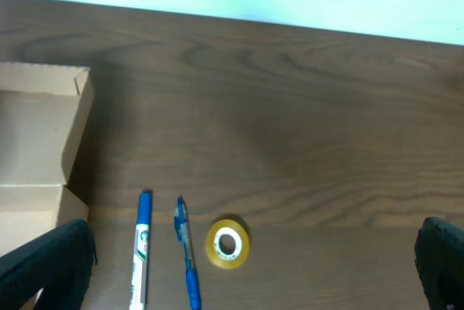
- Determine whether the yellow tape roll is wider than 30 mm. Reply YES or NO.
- YES
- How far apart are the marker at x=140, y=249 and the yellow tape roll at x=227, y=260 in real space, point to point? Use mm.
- Roughly 103 mm
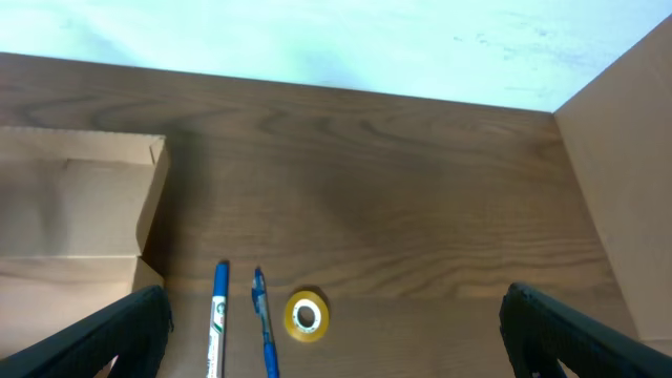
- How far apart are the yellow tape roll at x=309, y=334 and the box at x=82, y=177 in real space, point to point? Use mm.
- Roughly 313 mm
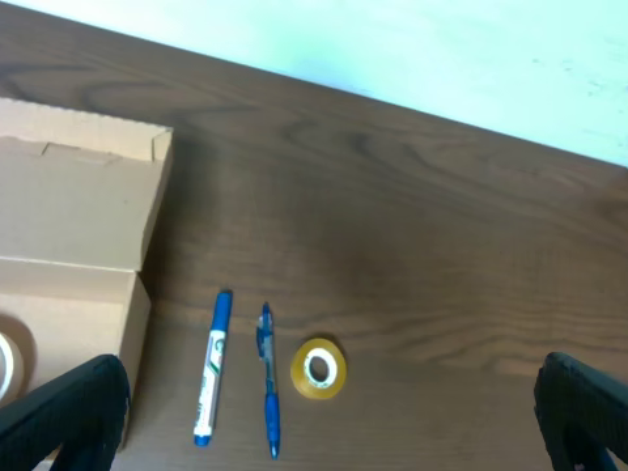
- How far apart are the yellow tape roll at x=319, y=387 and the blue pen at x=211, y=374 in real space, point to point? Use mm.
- Roughly 105 mm
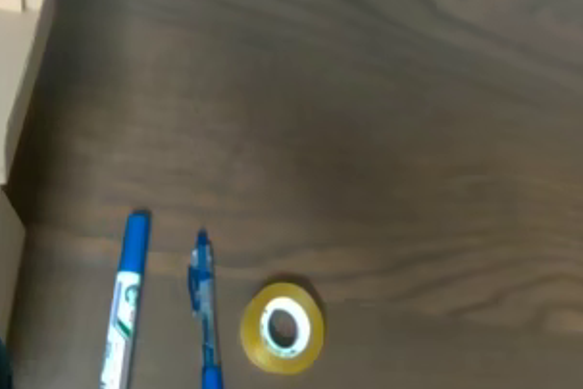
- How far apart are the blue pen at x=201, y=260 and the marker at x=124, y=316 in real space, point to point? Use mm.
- Roughly 62 mm
